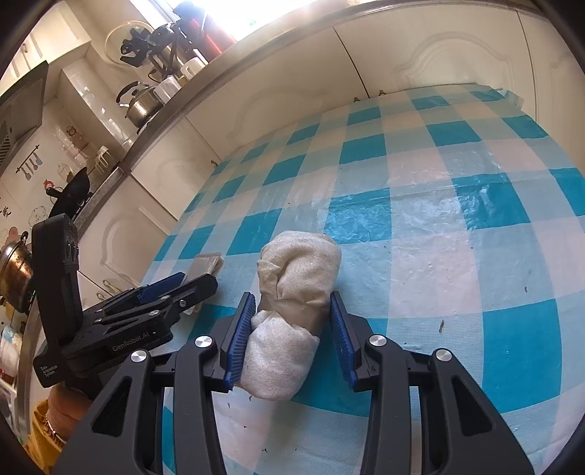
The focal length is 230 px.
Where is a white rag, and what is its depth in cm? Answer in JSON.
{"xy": [297, 264], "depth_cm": 11.8}
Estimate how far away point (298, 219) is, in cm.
21.1
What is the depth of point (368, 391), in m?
0.09
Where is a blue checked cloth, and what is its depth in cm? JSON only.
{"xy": [452, 205], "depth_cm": 13.5}
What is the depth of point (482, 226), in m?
0.11
